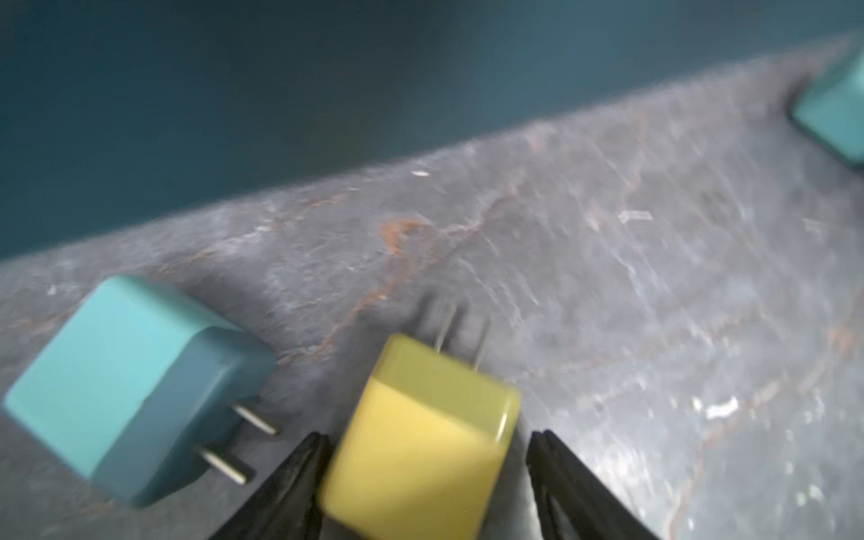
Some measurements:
**Question:** Compute the lateral displacement of the teal plug located at (130,394) from the center of the fingertips. Reply in plain English.
**Answer:** Roughly 7.5 centimeters to the left for the teal plug located at (130,394).

**Question:** up or down, end-effector frame, gripper line to the teal plug located at (130,394), how far
Reply in plain English.
**Answer:** Jog 2.9 centimeters up.

